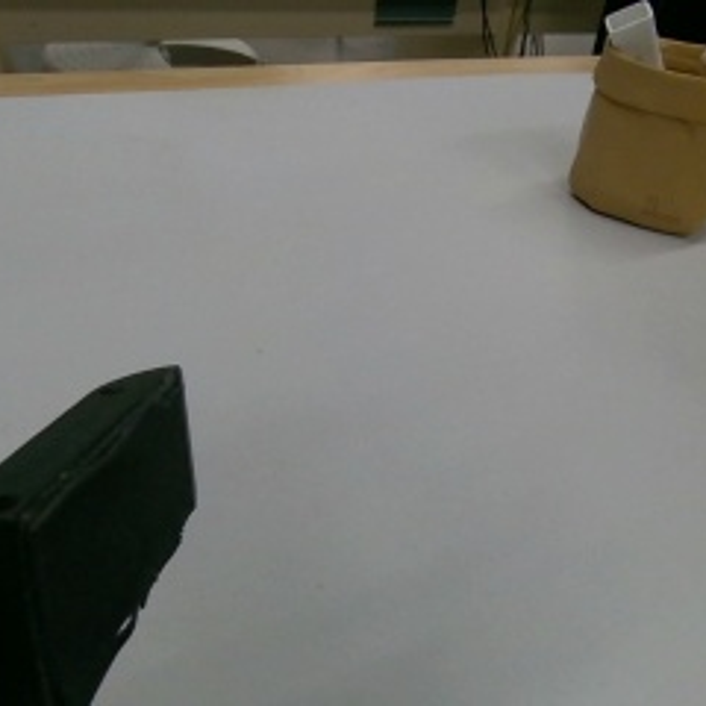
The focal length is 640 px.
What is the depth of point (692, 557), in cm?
18.5
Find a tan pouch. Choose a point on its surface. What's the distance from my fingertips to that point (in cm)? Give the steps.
Where the fingertips would meet: pixel (461, 395), depth: about 11.4 cm
Tan pouch: pixel (669, 116), depth: about 29.3 cm
Forward = object depth - fingertip depth = 29.3 - 11.4 = 17.9 cm
Right of the fingertips: about 11.1 cm
Down from the fingertips: about -11.7 cm
Total distance = sqrt(forward^2 + right^2 + down^2) = sqrt(17.9^2 + 11.1^2 + (-11.7)^2) = 24.1 cm
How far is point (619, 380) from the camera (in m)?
0.24
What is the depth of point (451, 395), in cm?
22.3
